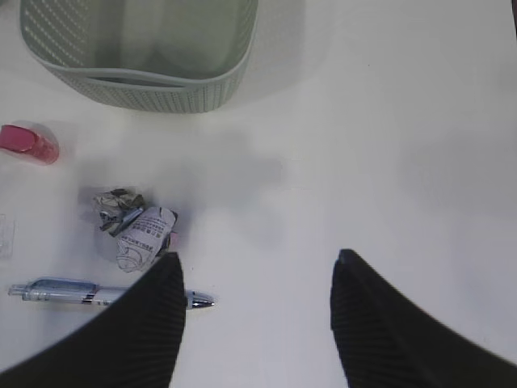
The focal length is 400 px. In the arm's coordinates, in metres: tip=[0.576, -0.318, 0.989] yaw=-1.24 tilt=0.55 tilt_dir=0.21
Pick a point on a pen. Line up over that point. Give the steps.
Pen: at (97, 293)
Where the gripper would land: (234, 240)
Error right in the picture ≈ -0.101 m
Error up in the picture ≈ -0.036 m
Picture right, in the arm's axes = (cos(yaw), sin(yaw)) = (cos(-1.24), sin(-1.24)) = (0.325, -0.946)
Picture up, in the arm's axes = (-sin(yaw), cos(yaw)) = (0.946, 0.325)
Move = error right × picture right + error up × picture up = -0.101 × (0.325, -0.946) + (-0.036) × (0.946, 0.325) = (-0.067, 0.084) m
New position = tip + move = (0.576, -0.318) + (-0.067, 0.084) = (0.509, -0.234) m
Distance to move = √((-0.067)² + 0.084²) = 0.107 m
Lined up before moving (within 0.02 m)? 0.107 ≥ 0.02, so no
